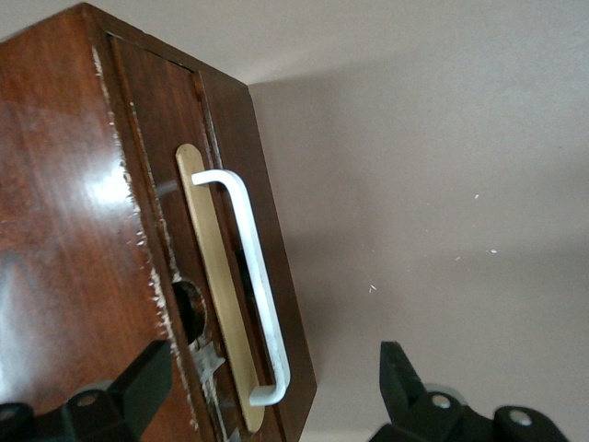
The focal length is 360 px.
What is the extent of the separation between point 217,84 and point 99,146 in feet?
0.459

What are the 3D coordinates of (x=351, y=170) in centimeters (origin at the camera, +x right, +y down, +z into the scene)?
(5.4, -5.4, 35.6)

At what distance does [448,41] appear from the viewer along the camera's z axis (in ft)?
1.031

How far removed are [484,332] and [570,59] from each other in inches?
9.93

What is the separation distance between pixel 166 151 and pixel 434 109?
0.794 feet

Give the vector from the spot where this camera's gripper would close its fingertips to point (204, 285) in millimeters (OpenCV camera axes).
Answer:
(-49, -23, 66)

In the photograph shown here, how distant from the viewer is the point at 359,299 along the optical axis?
37.7 cm

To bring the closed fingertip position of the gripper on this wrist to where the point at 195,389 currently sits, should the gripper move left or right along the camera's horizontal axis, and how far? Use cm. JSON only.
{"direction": "left", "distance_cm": 4.8}

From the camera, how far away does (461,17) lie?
30.8 cm

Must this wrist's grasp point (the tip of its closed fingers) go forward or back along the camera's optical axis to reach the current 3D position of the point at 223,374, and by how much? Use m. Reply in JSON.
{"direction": "forward", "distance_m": 0.066}

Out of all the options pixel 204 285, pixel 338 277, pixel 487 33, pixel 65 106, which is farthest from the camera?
pixel 338 277

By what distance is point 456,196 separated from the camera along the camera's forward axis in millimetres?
334

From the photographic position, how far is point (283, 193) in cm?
37.9

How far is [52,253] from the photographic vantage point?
0.669ft

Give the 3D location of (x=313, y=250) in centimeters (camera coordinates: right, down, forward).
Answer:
(1.7, 2.7, 38.1)

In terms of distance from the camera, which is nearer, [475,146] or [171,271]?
[171,271]

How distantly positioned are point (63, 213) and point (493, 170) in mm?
335

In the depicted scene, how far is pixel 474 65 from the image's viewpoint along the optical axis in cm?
31.2

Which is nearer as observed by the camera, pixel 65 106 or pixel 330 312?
pixel 65 106

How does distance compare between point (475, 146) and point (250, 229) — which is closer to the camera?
point (250, 229)

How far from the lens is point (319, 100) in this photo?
353 millimetres

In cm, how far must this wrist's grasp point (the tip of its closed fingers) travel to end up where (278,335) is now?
8.0

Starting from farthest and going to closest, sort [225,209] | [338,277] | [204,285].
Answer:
[338,277]
[225,209]
[204,285]

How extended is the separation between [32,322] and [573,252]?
1.386 feet

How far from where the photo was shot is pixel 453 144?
1.073 ft

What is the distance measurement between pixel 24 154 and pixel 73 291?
0.267 feet

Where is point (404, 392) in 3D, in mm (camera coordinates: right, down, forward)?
(35, 55, 116)
